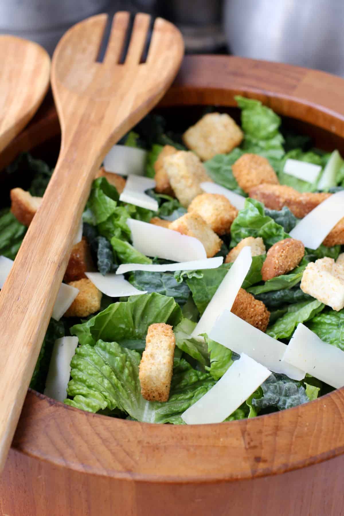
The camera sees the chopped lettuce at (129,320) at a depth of thirty-eight centimetres.
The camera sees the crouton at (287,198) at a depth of forty-three centimetres.
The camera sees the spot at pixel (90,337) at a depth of thirty-eight centimetres.
